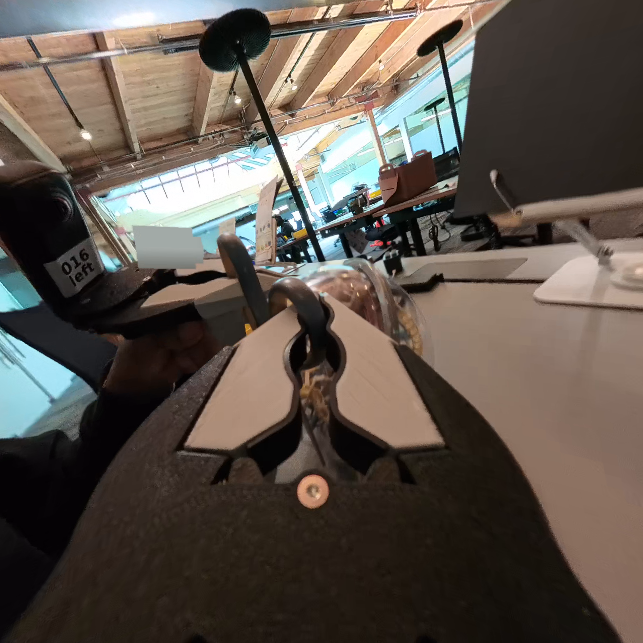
- how far away is the point at (67,223) from the point at (322,383)
1. 0.42 m 2. 0.20 m
- 2
- In this image, which is closer: the point at (304,268) or the point at (521,19)?
1. the point at (521,19) 2. the point at (304,268)
- 1
- Could you estimate how far the point at (641,217) is from the camera?
1. 4.01 m 2. 2.01 m
- 2
- Compared with the point at (322,383), is the point at (498,82) closer to the camera?
1. No 2. Yes
- 1
- please estimate depth for the point at (520,405)
1. 0.59 m 2. 0.28 m 3. 2.68 m 4. 1.26 m
- 2
- Say whether the point at (67,223) is located less than 0.4 m from the camera that shot this.
1. No 2. Yes
- 2
- Kindly provide the distance between the point at (498,82) and the point at (520,405).
1. 0.24 m 2. 0.47 m 3. 0.13 m 4. 0.06 m
- 2
